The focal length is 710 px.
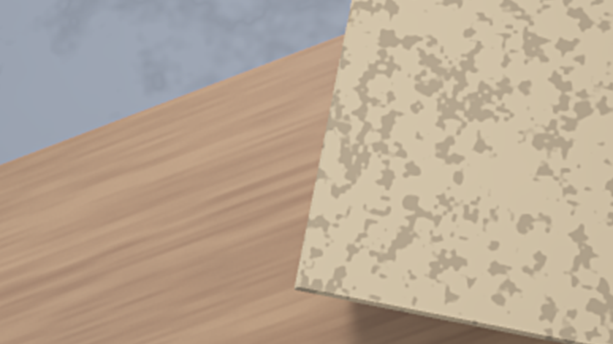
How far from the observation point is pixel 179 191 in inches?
9.87

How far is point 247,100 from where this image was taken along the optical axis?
25.3 cm

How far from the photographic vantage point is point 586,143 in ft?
0.445

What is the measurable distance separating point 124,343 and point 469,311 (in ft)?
0.485

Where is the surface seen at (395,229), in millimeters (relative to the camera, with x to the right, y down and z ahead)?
(17, 11, 139)

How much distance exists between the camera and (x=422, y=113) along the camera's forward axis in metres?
0.142

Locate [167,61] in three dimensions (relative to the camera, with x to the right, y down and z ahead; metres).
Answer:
(-0.051, -0.041, 0.264)

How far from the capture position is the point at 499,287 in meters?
0.133

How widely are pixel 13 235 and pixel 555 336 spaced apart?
0.199m

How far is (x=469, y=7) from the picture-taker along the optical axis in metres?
0.145

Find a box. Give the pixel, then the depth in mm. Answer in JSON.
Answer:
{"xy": [539, 151], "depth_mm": 137}

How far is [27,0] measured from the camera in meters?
0.279

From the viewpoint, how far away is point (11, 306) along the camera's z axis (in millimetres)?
253
